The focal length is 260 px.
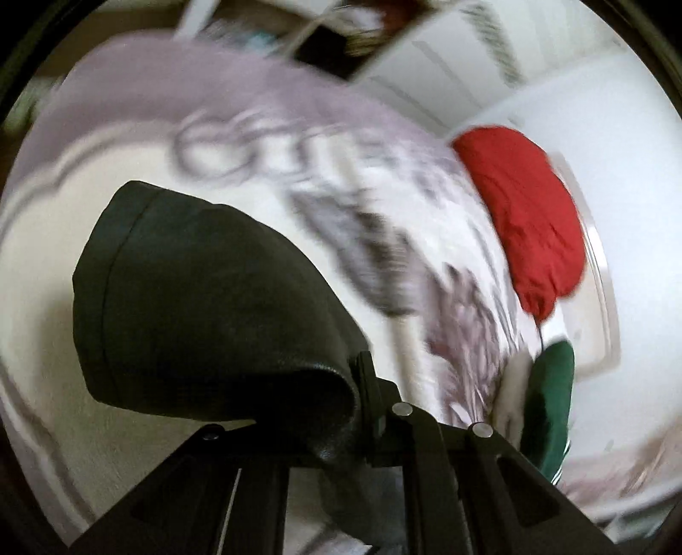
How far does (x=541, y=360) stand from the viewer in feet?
1.807

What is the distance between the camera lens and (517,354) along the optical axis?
2.125ft

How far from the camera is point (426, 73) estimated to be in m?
1.006

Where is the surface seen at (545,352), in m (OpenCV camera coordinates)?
(0.575, 0.178, 0.570)

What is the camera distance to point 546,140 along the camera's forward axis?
1194 mm

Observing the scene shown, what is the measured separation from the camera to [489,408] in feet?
1.604

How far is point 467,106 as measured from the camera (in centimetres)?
132.2

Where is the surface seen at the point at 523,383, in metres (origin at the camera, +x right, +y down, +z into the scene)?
(0.456, 0.235, 0.521)

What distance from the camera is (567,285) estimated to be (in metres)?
0.903

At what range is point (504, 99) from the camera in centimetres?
123.8

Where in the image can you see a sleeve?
[205, 299]
